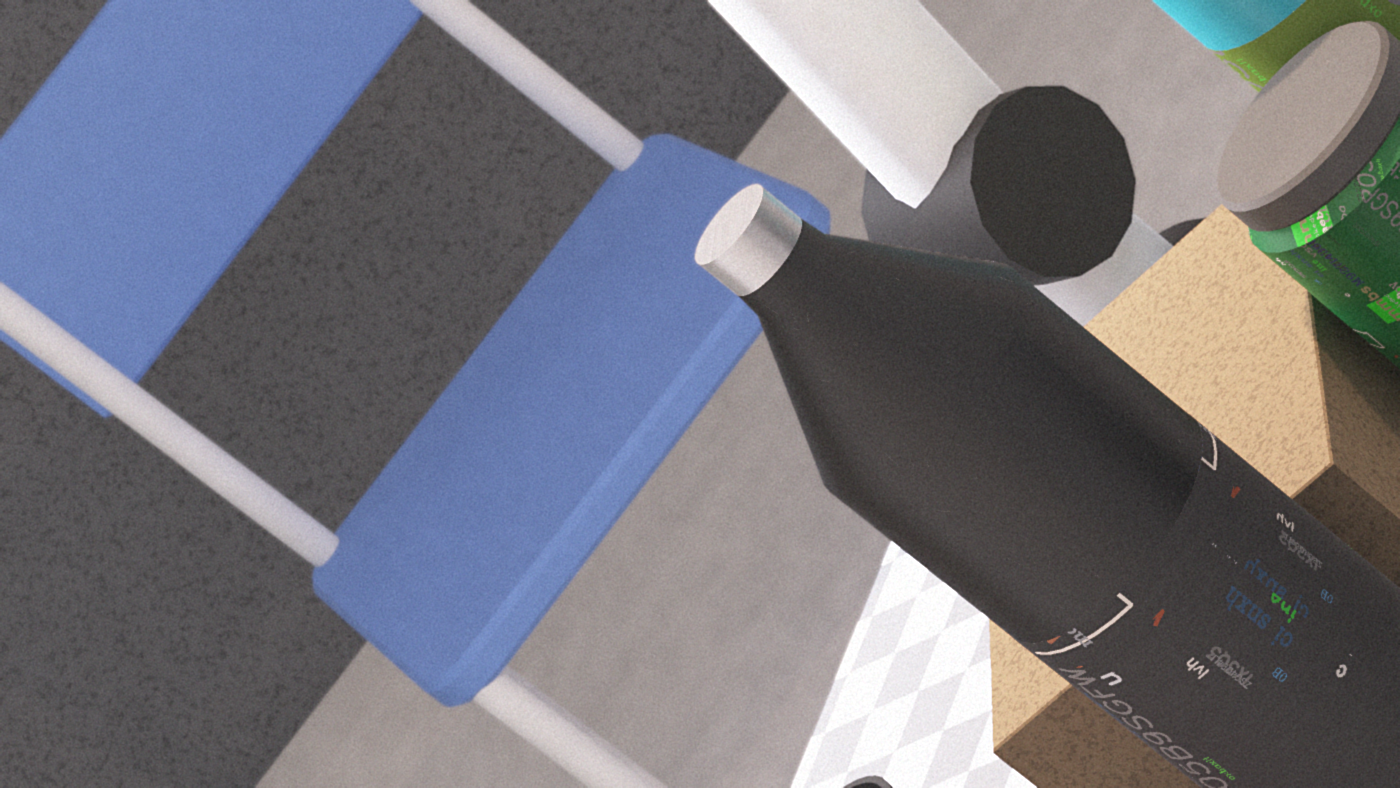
In this picture, how far from the camera is pixel [708, 217]?
A: 733 centimetres B: 381 centimetres
B
So how far away from us is pixel [939, 12] in this picture?
A: 512 centimetres B: 320 centimetres
A
How distant is the bottle at [1075, 504] from pixel [939, 12]?
A: 356 centimetres B: 694 centimetres
A
